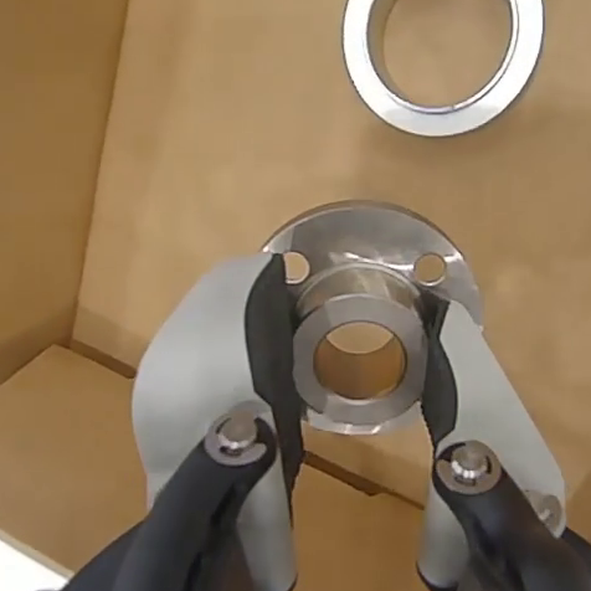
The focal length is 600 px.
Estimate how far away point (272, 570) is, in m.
0.095
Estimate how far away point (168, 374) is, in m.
0.090
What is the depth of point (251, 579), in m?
0.092
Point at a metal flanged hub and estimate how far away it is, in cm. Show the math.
Position in the image: (364, 268)
Opposite edges: (357, 202), (406, 421)
Apparent size = sqrt((406 - 357)^2 + (421 - 202)^2) = 224 px
Real size: about 4.8 cm
Depth = focal length * real size / apparent size = 600 * 4.8 / 224 = 12.9 cm
